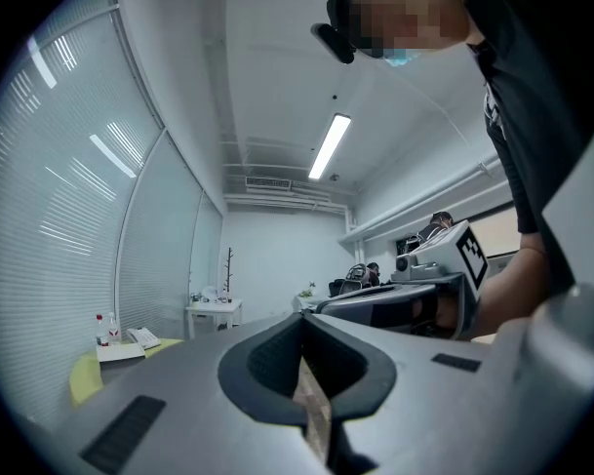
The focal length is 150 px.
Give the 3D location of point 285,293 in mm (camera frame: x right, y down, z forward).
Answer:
(-258, 1212, 3085)

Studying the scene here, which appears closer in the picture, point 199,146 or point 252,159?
point 199,146

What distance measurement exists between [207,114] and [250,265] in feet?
9.259

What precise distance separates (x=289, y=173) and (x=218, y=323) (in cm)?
363.7

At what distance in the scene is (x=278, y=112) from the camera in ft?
6.223

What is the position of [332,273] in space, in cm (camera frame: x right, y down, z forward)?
(84.0, 86.7, 341.7)

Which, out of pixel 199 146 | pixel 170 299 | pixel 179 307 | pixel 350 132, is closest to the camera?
pixel 170 299

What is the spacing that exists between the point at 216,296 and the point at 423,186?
3.702 metres

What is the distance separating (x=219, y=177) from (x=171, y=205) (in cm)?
157.3

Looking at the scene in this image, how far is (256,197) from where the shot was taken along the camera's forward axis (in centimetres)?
309.2

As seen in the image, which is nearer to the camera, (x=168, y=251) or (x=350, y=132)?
(x=168, y=251)

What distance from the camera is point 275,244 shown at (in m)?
3.331

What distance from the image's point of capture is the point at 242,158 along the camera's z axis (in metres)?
2.608

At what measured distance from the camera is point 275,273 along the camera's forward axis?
3.152 metres

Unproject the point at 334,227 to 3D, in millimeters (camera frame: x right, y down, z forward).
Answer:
(966, -257, 3769)

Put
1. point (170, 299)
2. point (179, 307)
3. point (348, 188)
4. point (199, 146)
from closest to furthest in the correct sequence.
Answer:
point (170, 299)
point (179, 307)
point (199, 146)
point (348, 188)

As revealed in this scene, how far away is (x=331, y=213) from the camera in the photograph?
387.1 cm

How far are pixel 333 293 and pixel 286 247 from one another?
1469 millimetres

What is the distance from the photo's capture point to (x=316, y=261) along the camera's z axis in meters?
3.422

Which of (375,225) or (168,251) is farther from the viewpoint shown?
(375,225)

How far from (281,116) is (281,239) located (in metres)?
2.435

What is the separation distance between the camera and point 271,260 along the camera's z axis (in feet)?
10.527

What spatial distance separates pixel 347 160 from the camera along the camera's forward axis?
2.769 m
